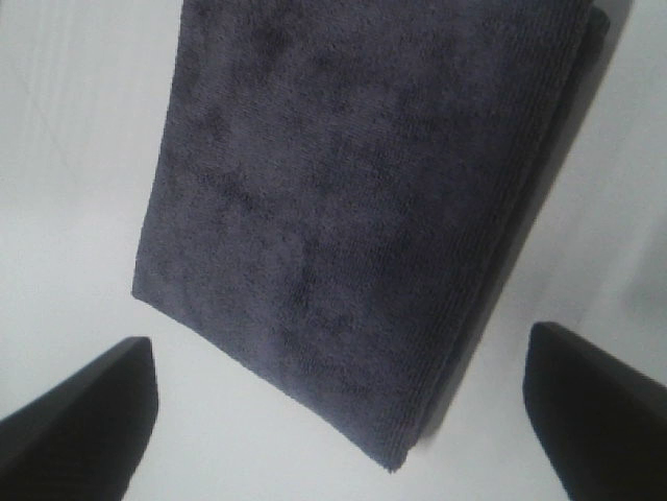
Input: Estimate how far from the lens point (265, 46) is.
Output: about 7.5in
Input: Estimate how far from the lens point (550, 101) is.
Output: about 5.6in
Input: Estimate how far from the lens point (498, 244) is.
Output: about 6.7in
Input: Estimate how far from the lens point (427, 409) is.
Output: about 7.1in
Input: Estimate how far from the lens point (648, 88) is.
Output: about 5.9in
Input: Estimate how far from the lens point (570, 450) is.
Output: about 4.0in
